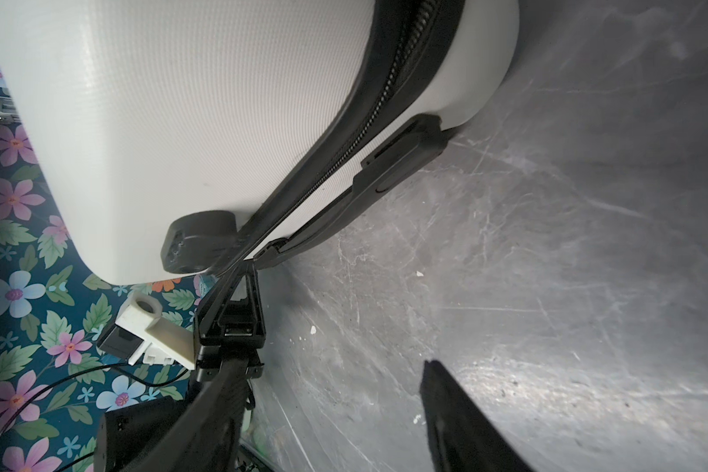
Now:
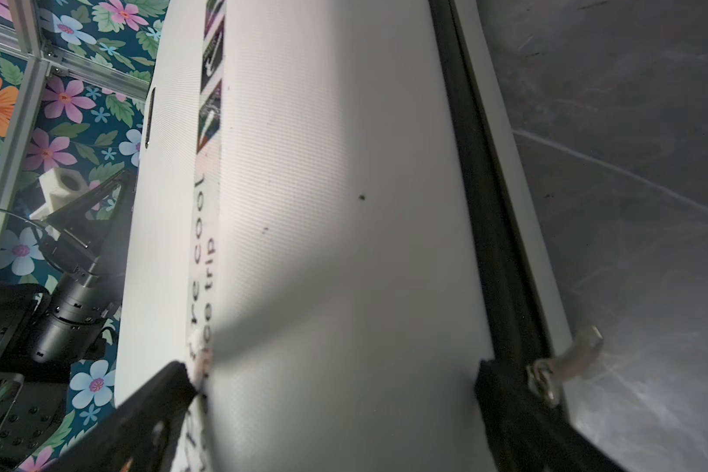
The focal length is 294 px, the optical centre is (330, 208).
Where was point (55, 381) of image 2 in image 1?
moved
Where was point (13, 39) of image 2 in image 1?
out of view
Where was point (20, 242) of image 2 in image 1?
[11, 287]
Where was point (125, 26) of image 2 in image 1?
hidden
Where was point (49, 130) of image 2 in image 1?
[10, 177]
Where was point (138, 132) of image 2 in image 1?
hidden
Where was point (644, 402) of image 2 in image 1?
[507, 168]
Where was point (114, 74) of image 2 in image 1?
hidden
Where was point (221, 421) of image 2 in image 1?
moved
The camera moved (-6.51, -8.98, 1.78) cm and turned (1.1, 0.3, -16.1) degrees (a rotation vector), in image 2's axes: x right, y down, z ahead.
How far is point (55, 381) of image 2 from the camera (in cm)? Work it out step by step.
Same point in image 1: it moved, so can't triangulate
Depth ≈ 27.5 cm
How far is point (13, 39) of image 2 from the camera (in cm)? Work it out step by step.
Same point in image 1: out of view, so can't triangulate
Depth ≈ 59.7 cm
